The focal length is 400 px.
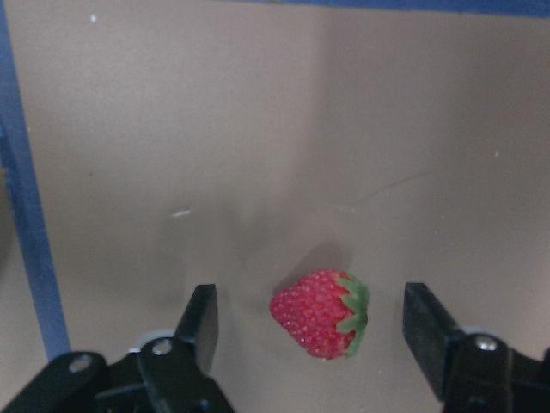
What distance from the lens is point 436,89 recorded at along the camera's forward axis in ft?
0.444

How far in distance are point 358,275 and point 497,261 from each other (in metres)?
0.060

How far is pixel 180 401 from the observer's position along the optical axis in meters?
0.079

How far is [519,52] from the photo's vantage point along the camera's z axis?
5.25 inches

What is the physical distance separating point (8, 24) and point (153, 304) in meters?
0.103

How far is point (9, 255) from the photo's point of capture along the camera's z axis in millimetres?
140

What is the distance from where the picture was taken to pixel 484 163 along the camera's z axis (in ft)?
0.488

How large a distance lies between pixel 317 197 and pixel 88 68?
0.084 metres

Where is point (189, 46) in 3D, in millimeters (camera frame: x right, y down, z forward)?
(-28, -48, 121)

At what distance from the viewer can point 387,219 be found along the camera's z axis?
0.504 feet

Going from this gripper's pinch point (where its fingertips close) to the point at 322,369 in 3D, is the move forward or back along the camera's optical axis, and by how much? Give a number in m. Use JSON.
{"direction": "forward", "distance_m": 0.023}

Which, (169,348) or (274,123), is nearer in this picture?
(169,348)

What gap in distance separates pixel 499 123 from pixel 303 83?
0.238 ft

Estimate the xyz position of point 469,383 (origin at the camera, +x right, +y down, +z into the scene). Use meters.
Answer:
(0.039, 0.037, 0.084)

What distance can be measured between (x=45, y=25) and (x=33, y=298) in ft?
0.314

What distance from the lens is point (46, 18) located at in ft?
0.372

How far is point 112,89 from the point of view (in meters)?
0.123

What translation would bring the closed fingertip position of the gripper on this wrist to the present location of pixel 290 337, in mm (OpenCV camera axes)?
(-8, 18, 12)

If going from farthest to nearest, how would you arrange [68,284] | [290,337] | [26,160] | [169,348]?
[290,337] > [68,284] > [26,160] > [169,348]

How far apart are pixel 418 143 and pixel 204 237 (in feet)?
0.275

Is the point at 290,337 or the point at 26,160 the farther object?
the point at 290,337

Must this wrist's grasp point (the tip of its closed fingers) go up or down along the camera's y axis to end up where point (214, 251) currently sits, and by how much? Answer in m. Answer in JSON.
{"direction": "up", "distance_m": 0.021}

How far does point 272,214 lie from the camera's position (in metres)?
0.147

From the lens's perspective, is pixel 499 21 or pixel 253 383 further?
pixel 253 383

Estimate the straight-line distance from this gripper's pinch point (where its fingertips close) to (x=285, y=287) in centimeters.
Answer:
1.1

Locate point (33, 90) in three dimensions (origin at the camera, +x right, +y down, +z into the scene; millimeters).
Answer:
(-75, -34, 121)

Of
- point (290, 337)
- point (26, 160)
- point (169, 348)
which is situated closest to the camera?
point (169, 348)
